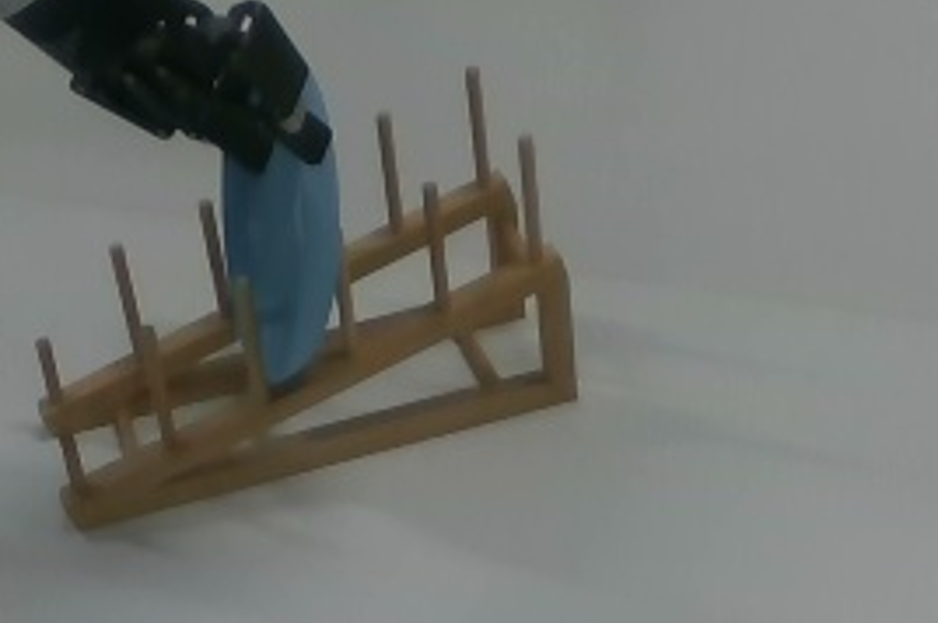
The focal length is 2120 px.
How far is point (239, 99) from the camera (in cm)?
103.0
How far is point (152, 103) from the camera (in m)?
1.056
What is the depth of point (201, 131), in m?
1.079
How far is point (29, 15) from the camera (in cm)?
97.8
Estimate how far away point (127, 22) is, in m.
0.982
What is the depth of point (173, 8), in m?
0.993
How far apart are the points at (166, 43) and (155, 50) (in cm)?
1.1
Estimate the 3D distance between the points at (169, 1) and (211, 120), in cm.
10.4
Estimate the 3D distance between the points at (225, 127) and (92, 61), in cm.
11.4
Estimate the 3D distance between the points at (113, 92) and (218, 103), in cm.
7.3
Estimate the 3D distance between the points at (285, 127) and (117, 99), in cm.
9.1
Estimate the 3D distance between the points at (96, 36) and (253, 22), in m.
0.073
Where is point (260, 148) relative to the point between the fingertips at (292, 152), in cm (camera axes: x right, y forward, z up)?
-1.6, 1.3, 0.3
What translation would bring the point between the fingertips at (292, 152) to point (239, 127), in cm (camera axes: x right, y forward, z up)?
-2.7, 0.4, 1.3
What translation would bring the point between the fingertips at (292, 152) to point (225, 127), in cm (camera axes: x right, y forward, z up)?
-3.4, -0.3, 1.2
